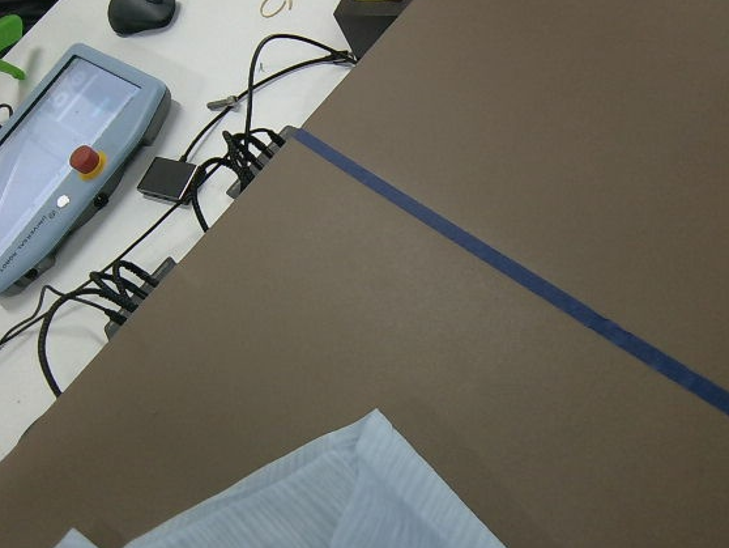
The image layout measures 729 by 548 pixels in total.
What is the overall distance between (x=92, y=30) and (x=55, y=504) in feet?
2.329

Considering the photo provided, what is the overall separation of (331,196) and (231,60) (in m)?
0.373

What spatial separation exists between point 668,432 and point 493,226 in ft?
0.500

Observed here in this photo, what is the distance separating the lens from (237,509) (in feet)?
1.152

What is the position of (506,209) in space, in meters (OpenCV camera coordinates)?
(0.088, -0.040, 0.376)

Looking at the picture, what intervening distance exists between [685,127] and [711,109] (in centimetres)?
1.8

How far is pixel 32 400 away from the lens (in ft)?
1.958

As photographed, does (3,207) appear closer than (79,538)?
No

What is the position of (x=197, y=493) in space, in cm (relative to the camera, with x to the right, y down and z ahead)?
(-10.1, 13.4, 36.7)

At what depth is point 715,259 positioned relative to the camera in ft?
1.036

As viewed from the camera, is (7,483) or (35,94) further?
(35,94)

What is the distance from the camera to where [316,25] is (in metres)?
0.693

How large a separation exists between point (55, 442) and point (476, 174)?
13.58 inches

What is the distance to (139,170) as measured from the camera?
0.692 metres

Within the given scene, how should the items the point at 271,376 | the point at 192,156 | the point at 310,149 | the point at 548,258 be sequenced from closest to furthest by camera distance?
the point at 548,258 → the point at 271,376 → the point at 310,149 → the point at 192,156

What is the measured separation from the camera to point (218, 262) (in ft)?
1.461

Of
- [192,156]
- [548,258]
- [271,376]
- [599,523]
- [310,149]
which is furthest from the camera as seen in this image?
[192,156]

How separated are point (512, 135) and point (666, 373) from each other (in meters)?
0.181

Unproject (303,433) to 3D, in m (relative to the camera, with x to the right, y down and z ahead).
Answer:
(-0.036, 0.095, 0.359)

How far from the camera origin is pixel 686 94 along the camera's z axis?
36.6 centimetres

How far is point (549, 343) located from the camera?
32.9 centimetres

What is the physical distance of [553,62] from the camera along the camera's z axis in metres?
0.414

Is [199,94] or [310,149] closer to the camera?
[310,149]
